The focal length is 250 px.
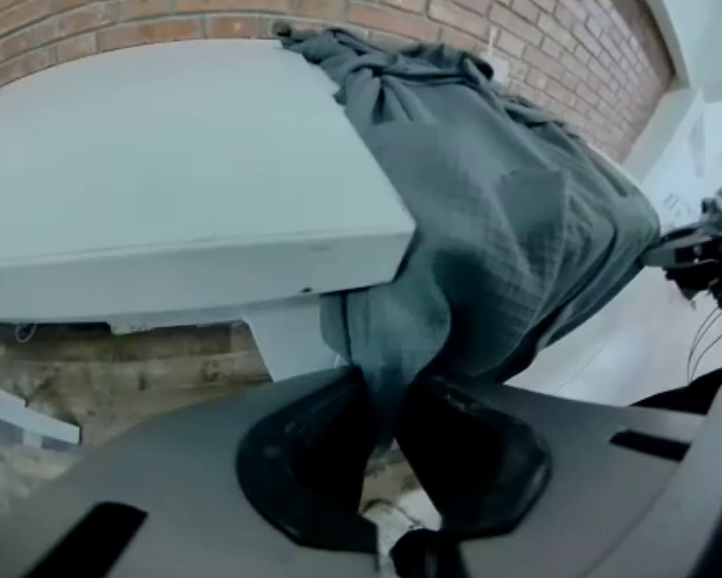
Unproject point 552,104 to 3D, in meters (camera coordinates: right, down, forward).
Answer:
(0.718, -0.664, 0.610)

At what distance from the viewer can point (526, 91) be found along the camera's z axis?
557mm

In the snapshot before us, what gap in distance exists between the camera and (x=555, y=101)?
59.8 centimetres

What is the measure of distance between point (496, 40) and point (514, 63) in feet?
0.367

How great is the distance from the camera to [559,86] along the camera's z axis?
1.792 feet

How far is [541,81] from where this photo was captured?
528 mm

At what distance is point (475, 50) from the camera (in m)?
0.433

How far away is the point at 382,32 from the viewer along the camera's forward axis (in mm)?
376

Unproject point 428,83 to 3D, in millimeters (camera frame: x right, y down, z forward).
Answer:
(56, -174, 162)

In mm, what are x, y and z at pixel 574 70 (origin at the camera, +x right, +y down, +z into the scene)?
(769, -758, 488)

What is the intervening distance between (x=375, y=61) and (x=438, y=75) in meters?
0.065

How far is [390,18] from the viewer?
1.151 feet

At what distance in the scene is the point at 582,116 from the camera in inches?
26.42

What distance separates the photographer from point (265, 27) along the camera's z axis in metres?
0.319

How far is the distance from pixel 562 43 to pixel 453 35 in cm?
45.4

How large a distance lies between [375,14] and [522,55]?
0.484 metres
